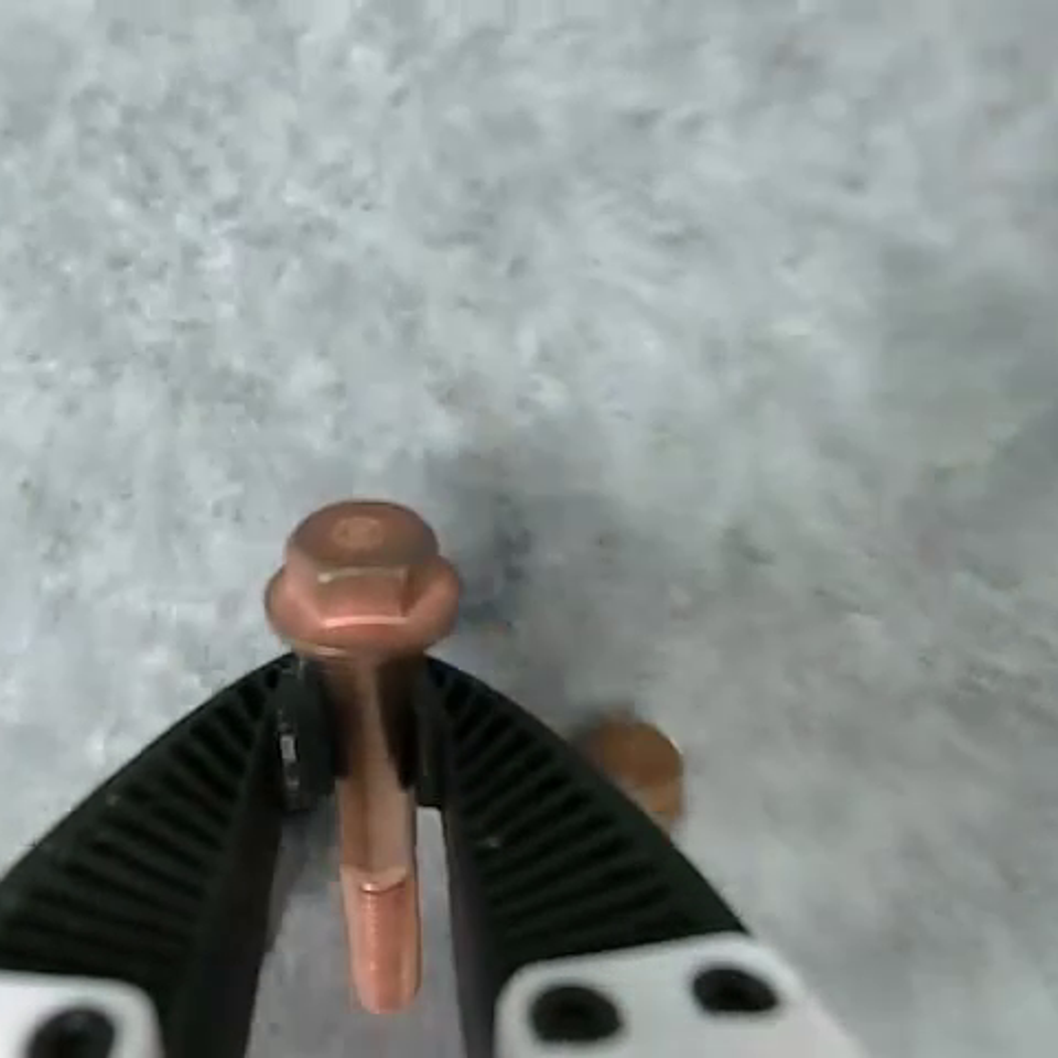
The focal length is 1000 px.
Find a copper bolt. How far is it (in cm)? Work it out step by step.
Pixel: (631, 750)
Edges: (600, 723), (682, 797)
Apparent span = sqrt((682 - 600)^2 + (797 - 723)^2) = 110 px
Physical span ≈ 1.7 cm
Depth = focal length * physical span / apparent span = 1000 * 1.7 / 110 = 15.5 cm
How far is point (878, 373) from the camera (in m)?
0.123
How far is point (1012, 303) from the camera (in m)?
0.117
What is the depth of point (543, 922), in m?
0.085
